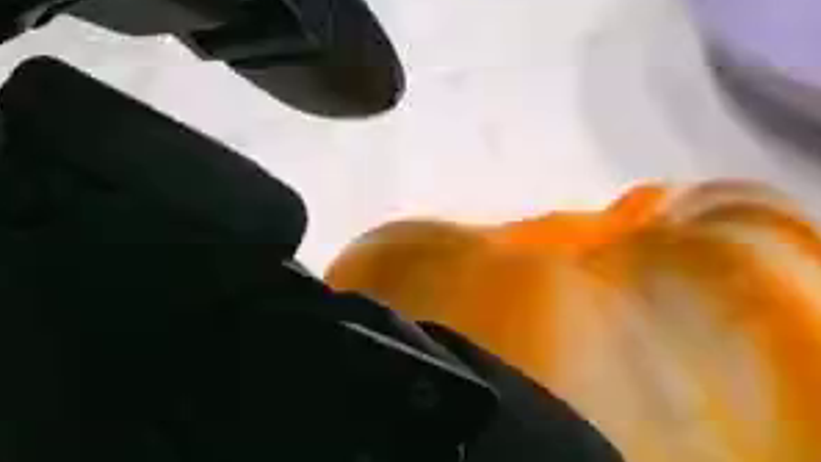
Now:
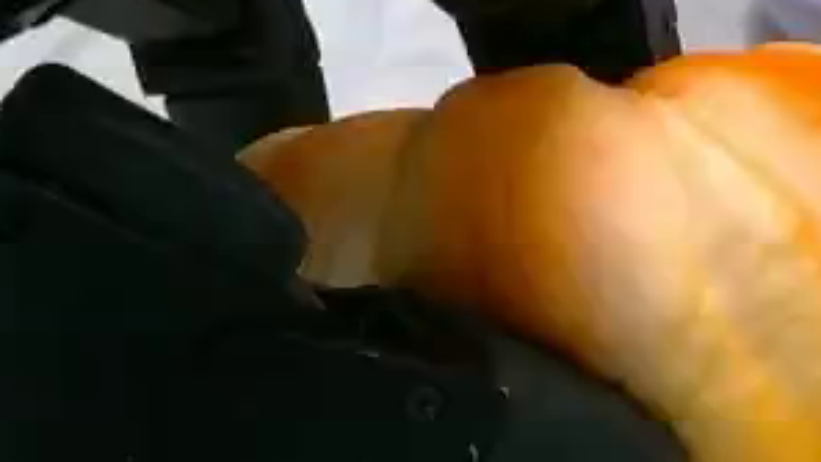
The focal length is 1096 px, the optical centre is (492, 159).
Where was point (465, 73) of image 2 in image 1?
hidden
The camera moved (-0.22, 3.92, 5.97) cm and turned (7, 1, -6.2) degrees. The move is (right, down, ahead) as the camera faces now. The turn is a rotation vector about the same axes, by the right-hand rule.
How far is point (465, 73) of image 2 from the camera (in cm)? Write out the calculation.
In image 1: hidden, so can't triangulate
Depth ~ 27.0 cm
